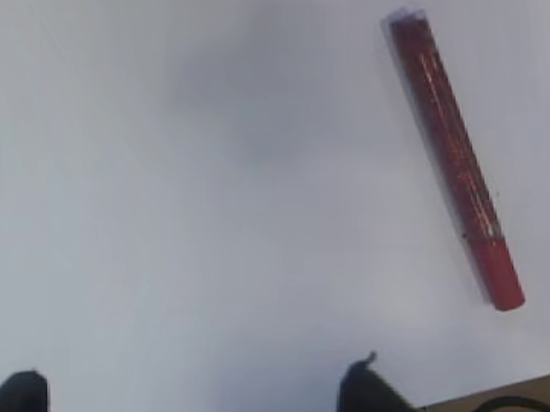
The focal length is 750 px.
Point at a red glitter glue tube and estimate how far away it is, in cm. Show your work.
Position in the image: (412, 34)
Edges: (404, 16), (512, 308)
Apparent span = √((512 - 404)² + (308 - 16)²) = 311 px
Actual span ≈ 13.1 cm
Distance = focal length · actual span / apparent span = 750 · 13.1 / 311 = 31.6 cm
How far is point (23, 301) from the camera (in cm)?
27.6
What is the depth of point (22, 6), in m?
0.27
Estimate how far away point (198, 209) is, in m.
0.29
